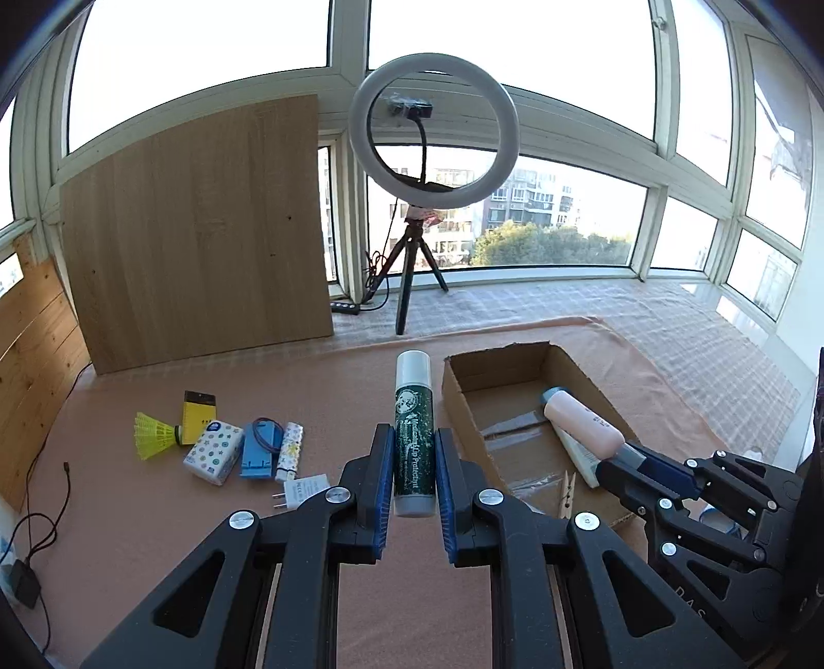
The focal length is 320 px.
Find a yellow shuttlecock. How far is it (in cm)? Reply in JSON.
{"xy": [152, 435], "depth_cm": 28.5}
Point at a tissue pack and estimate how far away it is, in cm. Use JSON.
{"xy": [214, 452], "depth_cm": 29.3}
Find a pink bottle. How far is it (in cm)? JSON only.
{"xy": [582, 423], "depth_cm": 15.6}
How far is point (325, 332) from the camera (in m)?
0.523
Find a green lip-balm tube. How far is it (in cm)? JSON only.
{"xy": [413, 433], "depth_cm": 11.5}
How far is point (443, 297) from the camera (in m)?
0.650
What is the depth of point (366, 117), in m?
0.371
